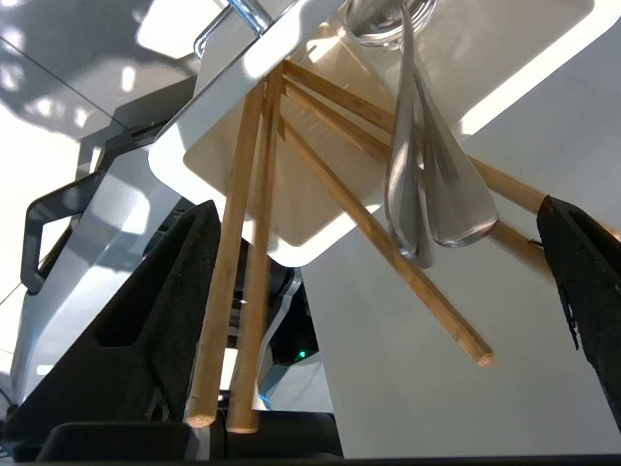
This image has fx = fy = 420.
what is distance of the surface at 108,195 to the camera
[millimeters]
Depth: 546 mm.
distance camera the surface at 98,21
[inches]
Looks like 25.4 in.
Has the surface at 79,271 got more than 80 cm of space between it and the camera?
no
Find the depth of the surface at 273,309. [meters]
Maybe 0.731 m.
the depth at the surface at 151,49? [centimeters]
67.8 cm or so.
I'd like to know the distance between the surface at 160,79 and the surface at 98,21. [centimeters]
It comes to 11.0 cm.
